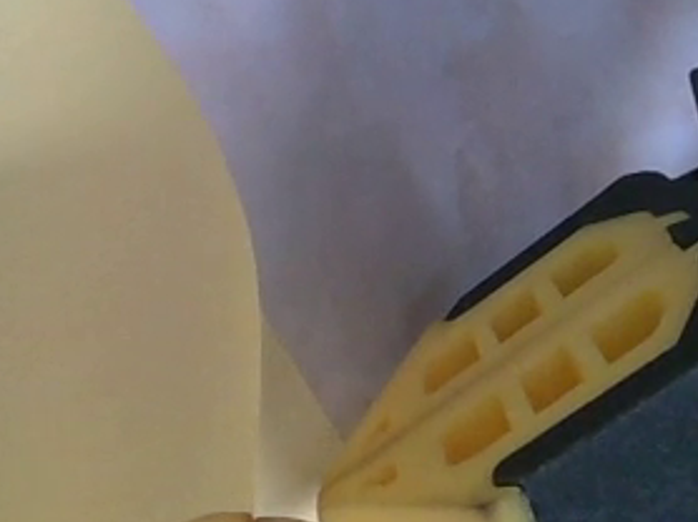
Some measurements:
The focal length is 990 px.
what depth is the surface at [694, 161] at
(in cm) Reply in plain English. I'd estimate 24.4 cm.
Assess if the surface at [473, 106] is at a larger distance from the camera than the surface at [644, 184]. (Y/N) Y.
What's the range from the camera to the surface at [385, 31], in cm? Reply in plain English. Its depth is about 17.6 cm.
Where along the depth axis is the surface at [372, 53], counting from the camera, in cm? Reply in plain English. Somewhere near 17.4 cm.
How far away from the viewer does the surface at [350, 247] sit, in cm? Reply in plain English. 16.9 cm or so.
